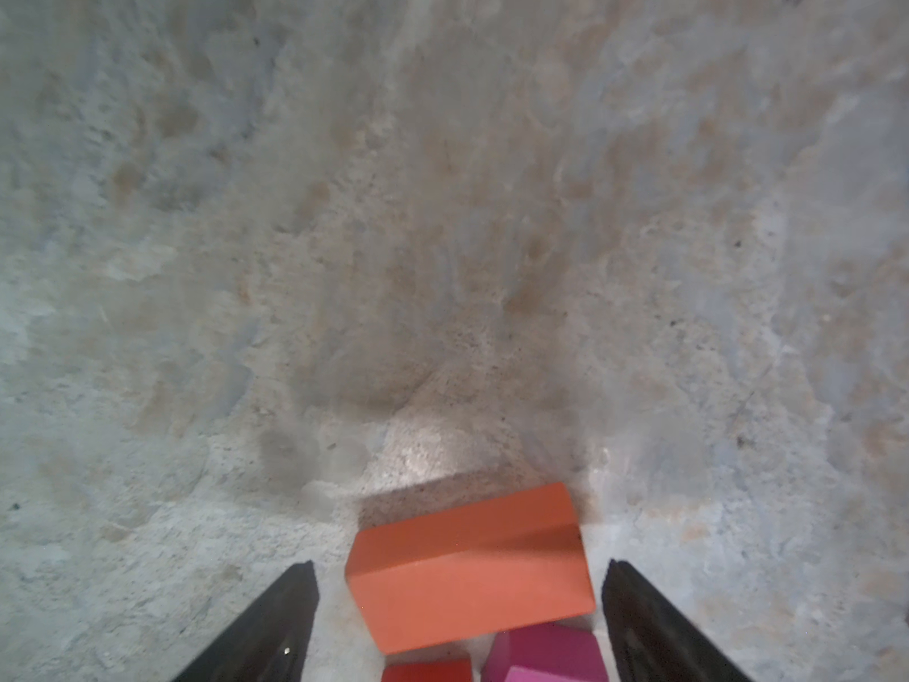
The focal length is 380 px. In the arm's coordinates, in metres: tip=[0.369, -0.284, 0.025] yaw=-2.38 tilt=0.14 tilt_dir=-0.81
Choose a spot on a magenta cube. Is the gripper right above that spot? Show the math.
Magenta cube: at (549, 652)
Spot straight below the gripper: (456, 577)
Error right in the picture ≈ 0.028 m
Error up in the picture ≈ -0.033 m
Picture right, in the arm's axes = (cos(yaw), sin(yaw)) = (cos(-2.38), sin(-2.38)) = (-0.724, -0.690)
Picture up, in the arm's axes = (-sin(yaw), cos(yaw)) = (0.690, -0.724)
Move = error right · picture right + error up · picture up = 0.028 · (-0.724, -0.690) + (-0.033) · (0.690, -0.724) = (-0.043, 0.005) m
Target = tip + move = (0.369, -0.284) + (-0.043, 0.005) = (0.326, -0.279) m
Distance to move = √((-0.043)² + 0.005²) = 0.043 m
Lined up (within 0.02 m)? 0.043 ≥ 0.02, so no
